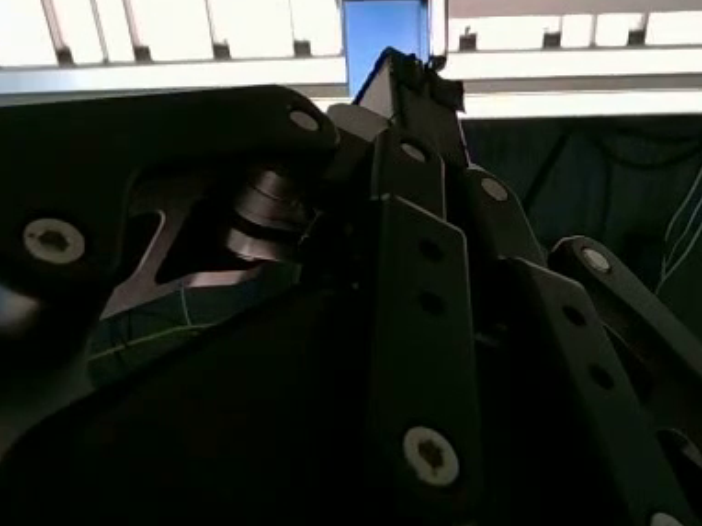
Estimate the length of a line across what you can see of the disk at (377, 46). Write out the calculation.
Actual size ≈ 2.1 cm
Endpoints: (344, 46), (427, 46)
Size in the image = 427 − 344 = 83 px
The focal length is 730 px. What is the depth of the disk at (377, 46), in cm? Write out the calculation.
Depth = focal length × actual size / size in the image = 730 × 2.1 / 83 = 18.5 cm
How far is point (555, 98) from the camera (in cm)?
36.0
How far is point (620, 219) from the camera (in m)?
1.371
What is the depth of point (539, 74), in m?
0.356
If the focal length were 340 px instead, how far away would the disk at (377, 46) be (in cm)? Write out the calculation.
Depth = focal length × actual size / size in the image = 340 × 2.1 / 83 = 8.6 cm
